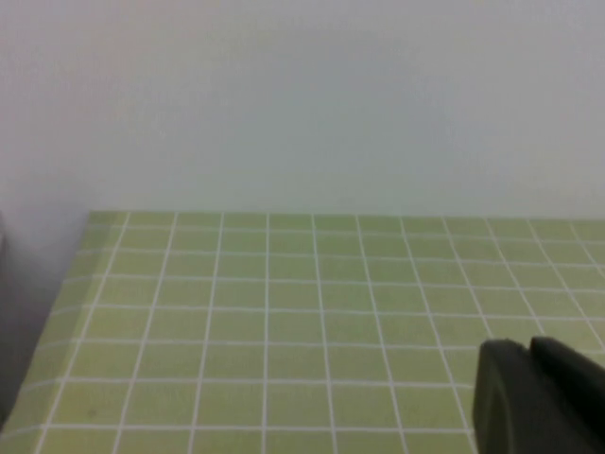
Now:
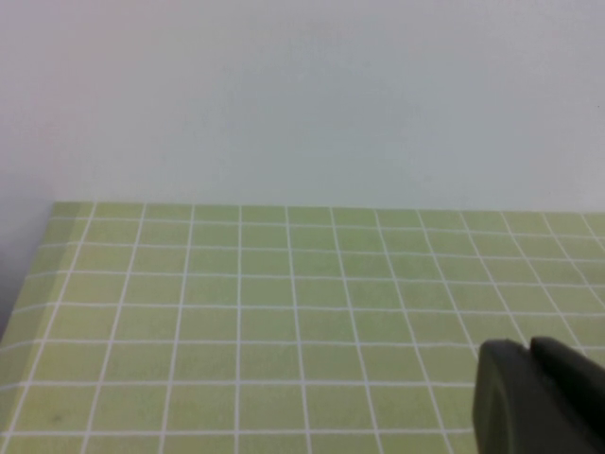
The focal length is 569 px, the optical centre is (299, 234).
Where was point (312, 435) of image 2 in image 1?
[337, 432]
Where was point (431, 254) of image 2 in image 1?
[456, 260]
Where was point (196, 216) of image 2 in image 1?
[225, 223]
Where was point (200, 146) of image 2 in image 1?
[229, 155]
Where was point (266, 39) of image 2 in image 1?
[292, 51]
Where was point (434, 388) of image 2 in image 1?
[458, 389]
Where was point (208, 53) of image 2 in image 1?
[237, 66]
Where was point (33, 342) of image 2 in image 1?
[70, 342]
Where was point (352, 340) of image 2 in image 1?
[377, 342]
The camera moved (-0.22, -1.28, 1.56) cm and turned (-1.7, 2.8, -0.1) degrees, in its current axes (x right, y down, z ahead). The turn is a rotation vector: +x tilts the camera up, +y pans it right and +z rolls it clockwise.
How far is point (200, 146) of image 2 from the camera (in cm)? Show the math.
In image 1: (229, 155)
Lens distortion: small
Corrected for the turn = (229, 155) rotated by (1.7, -2.8, 0.1) degrees = (200, 137)
Disparity in y = 137 - 146 = -9 px, too small to triangulate
Estimated depth ≈ 70.7 cm
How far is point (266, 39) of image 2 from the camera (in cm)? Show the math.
In image 1: (292, 51)
Lens distortion: small
Corrected for the turn = (292, 51) rotated by (1.7, -2.8, 0.1) degrees = (264, 32)
Disparity in y = 32 - 39 = -7 px, too small to triangulate
Estimated depth ≈ 63.2 cm
